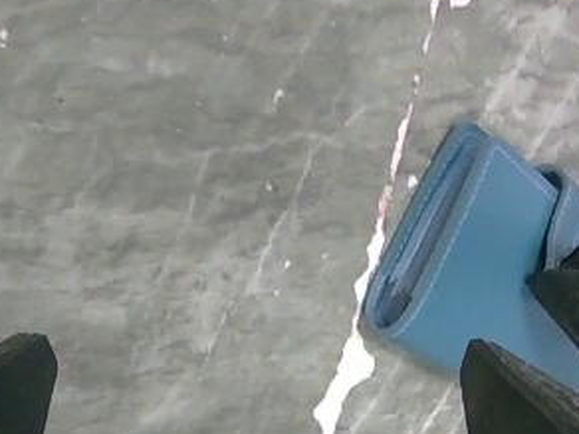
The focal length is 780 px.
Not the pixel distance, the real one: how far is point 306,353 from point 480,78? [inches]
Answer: 4.3
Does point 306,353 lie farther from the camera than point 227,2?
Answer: Yes
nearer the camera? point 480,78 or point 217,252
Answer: point 217,252
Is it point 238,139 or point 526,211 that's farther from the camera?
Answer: point 526,211
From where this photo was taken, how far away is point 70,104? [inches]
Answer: 7.6
